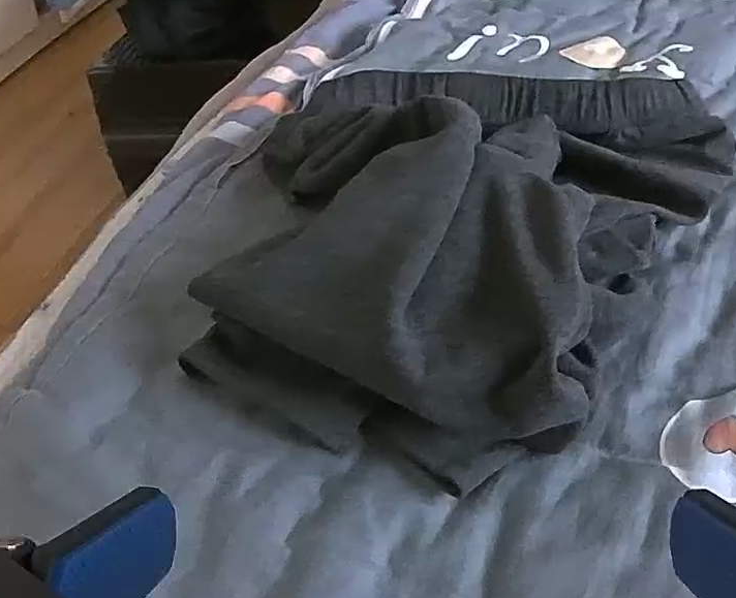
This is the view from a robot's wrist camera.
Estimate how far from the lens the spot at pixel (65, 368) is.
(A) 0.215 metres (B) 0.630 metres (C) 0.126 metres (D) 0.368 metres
(D) 0.368 metres
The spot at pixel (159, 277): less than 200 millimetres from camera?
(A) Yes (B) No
(B) No
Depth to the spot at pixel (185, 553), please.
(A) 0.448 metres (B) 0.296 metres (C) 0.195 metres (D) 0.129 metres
(B) 0.296 metres
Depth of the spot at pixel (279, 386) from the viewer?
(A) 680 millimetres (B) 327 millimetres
(B) 327 millimetres
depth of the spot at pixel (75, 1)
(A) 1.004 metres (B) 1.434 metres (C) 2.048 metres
(A) 1.004 metres
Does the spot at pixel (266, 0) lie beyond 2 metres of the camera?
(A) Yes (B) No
(B) No
